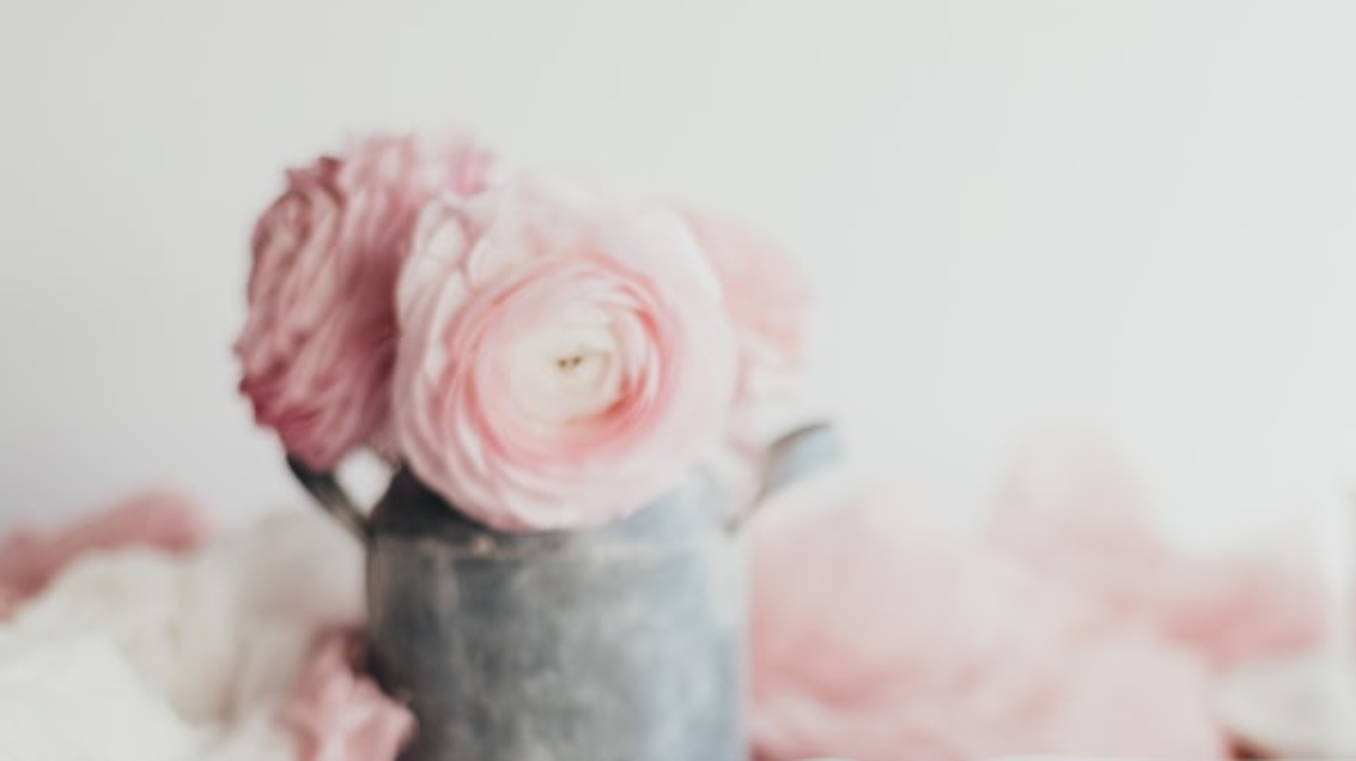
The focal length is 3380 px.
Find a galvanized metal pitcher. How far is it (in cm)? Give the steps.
Location: (554, 648)
Edges: (377, 680), (746, 616)
Size in pixels = √((746 − 377)² + (680 − 616)²) = 375 px
Physical size ≈ 8.2 cm
Distance = focal length × physical size / size in pixels = 3380 × 8.2 / 375 = 73.9 cm
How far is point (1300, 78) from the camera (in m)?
0.939
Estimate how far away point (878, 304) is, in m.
0.928
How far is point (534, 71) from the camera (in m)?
0.887
